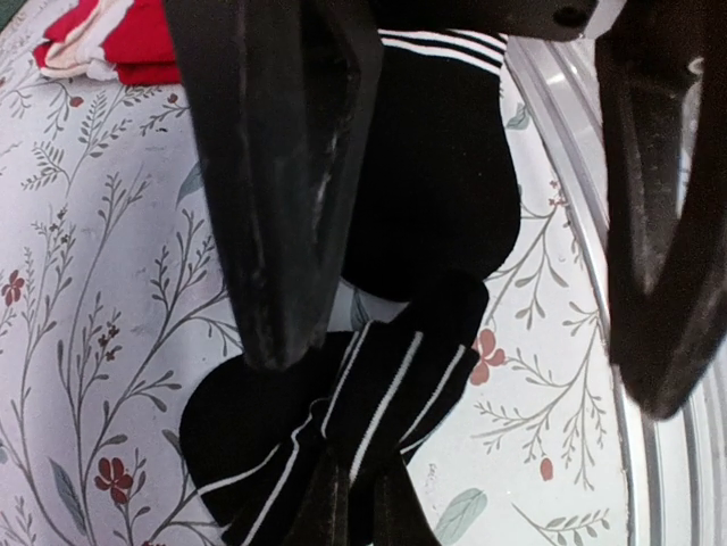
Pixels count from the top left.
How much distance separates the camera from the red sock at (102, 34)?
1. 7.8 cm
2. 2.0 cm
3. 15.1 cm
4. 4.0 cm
3
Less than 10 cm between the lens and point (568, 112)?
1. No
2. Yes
1
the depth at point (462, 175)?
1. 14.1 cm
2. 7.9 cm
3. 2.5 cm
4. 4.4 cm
1
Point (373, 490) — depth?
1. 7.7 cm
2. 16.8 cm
1
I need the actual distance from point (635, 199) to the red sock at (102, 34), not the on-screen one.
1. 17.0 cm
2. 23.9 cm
2
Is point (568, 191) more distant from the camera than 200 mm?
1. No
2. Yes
1
